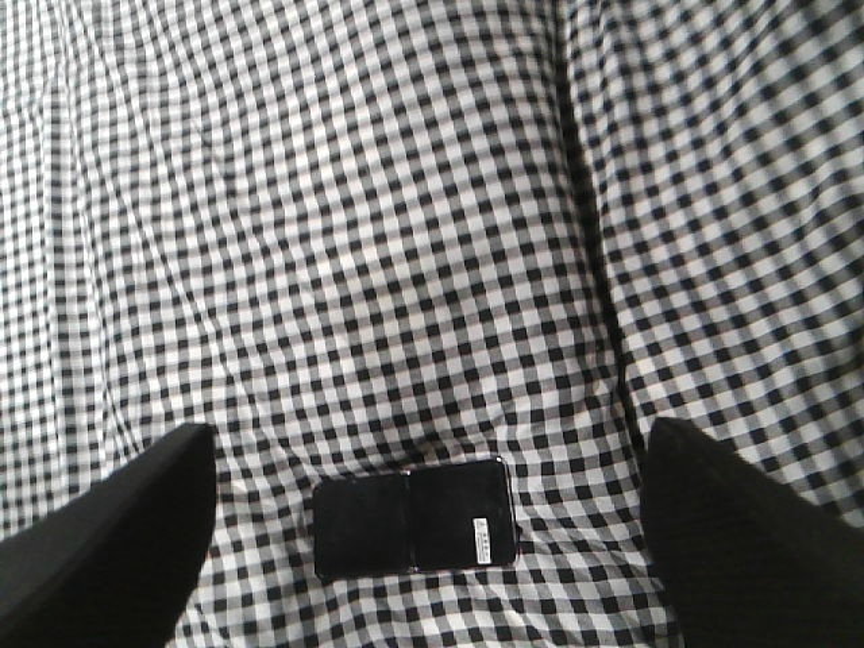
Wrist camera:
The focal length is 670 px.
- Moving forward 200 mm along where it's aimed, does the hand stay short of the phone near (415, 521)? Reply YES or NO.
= YES.
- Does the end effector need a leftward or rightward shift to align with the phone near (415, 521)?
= left
